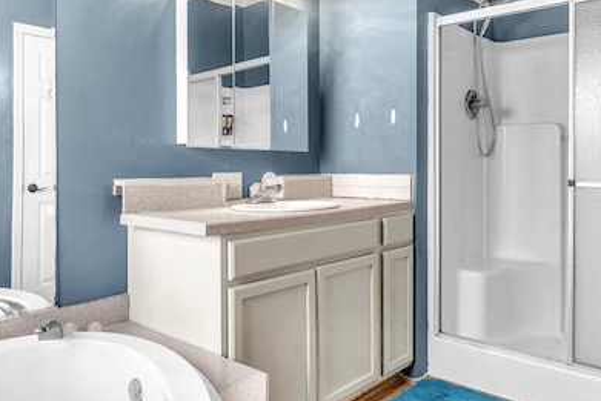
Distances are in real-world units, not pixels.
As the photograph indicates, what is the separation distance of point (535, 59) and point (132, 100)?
2469 mm

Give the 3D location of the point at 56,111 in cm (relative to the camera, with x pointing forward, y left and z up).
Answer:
(176, 86, 32)

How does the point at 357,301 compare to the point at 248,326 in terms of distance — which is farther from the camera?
the point at 357,301

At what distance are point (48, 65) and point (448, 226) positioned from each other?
202 cm

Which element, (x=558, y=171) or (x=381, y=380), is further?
(x=558, y=171)

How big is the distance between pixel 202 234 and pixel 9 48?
0.89m

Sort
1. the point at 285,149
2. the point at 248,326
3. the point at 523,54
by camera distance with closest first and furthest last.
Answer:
the point at 248,326
the point at 285,149
the point at 523,54

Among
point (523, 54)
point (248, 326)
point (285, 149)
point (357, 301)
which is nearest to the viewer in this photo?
point (248, 326)

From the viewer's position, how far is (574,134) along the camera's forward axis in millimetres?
2108

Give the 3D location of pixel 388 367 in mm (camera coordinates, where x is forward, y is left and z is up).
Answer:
(2364, -409, -775)

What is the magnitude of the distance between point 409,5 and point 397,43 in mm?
199

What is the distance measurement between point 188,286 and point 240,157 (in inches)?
34.4

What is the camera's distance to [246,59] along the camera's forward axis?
242 cm

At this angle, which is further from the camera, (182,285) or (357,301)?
(357,301)

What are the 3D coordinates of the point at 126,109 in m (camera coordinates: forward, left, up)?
(1.97, 0.69, 0.36)

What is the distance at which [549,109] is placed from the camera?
304 centimetres

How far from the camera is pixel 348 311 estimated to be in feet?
7.04

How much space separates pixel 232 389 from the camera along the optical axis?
1429mm

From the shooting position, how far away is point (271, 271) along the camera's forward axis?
1790mm

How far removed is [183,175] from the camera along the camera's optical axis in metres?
2.20

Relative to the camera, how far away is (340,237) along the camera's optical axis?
207cm

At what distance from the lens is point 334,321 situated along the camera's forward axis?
208 centimetres

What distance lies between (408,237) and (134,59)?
1.51m
